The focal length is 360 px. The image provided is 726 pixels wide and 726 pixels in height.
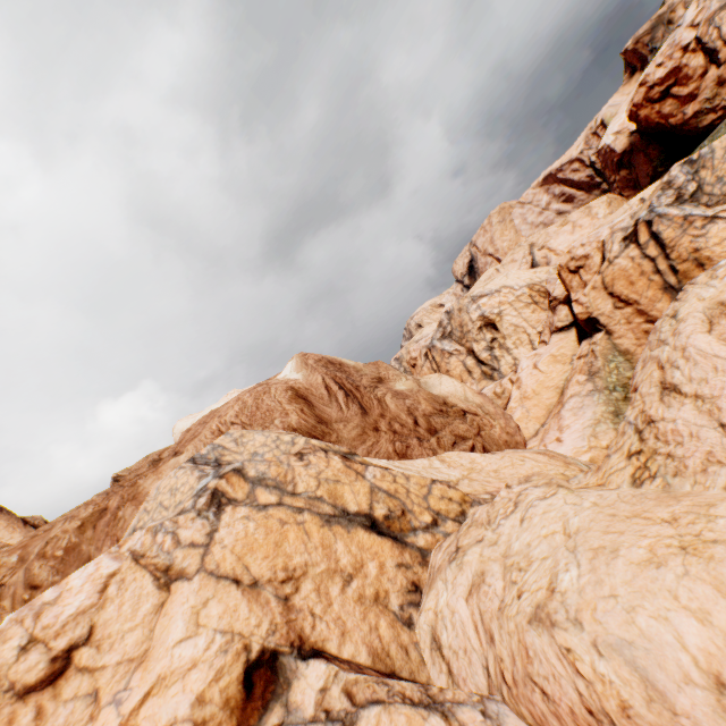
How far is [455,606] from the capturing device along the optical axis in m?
6.11

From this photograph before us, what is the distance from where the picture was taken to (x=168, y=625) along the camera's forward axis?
5.82 metres

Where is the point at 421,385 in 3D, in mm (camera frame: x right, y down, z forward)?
(3548, 1343, 22047)

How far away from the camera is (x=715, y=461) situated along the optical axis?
16.0 feet

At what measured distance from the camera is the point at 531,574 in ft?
17.2

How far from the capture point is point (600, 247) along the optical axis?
22266 millimetres

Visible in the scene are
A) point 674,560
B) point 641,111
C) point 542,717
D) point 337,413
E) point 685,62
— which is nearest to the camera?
point 674,560

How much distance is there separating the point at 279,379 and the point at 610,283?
63.3ft

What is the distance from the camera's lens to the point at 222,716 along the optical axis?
4.91m

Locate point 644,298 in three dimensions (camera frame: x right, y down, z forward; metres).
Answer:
(14.88, -3.38, 19.16)

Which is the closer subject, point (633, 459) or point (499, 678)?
point (499, 678)

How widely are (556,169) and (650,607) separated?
91.0m

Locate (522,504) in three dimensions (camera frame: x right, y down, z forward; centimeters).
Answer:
(288, 255, 657)

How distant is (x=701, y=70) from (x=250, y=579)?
68.1 m

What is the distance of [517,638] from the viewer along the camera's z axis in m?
4.67

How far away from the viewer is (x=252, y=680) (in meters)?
5.21

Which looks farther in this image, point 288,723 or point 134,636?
point 134,636

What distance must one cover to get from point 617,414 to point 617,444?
51.7ft

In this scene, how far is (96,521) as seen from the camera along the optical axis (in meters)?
12.9

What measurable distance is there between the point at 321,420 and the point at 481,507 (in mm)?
8123

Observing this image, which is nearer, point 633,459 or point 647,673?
point 647,673

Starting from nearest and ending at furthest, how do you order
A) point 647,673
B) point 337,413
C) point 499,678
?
point 647,673
point 499,678
point 337,413

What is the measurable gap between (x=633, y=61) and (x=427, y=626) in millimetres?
91129
